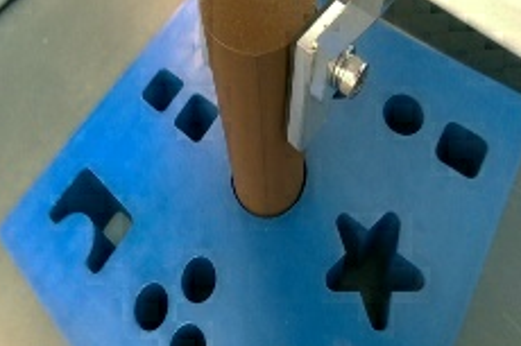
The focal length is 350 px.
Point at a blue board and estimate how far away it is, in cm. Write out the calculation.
Position in the image: (431, 143)
Edge pixels: (56, 158), (466, 309)
Size in the image = √((466 - 56)² + (309 - 158)²) = 437 px
Actual size ≈ 24.0 cm
Depth = focal length · actual size / size in the image = 350 · 24.0 / 437 = 19.2 cm
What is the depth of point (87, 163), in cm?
22.4
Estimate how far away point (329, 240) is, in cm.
18.2
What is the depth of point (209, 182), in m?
0.206
